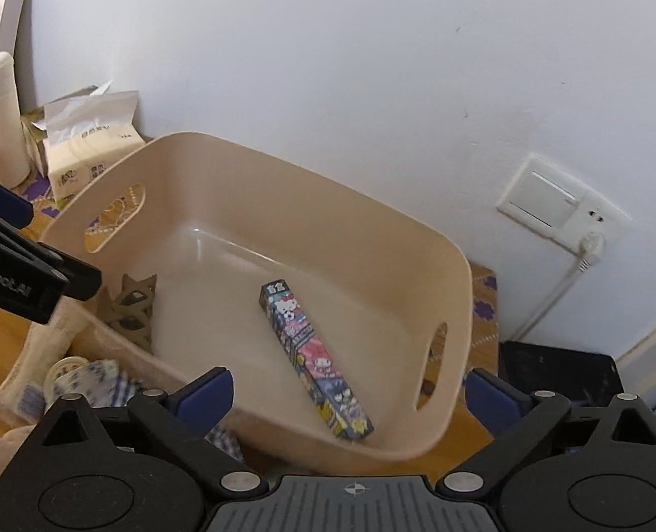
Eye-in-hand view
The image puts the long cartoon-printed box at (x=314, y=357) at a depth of 0.306 meters.
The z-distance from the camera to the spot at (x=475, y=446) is 0.310 meters.
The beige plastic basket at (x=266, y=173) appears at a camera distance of 0.329 meters.
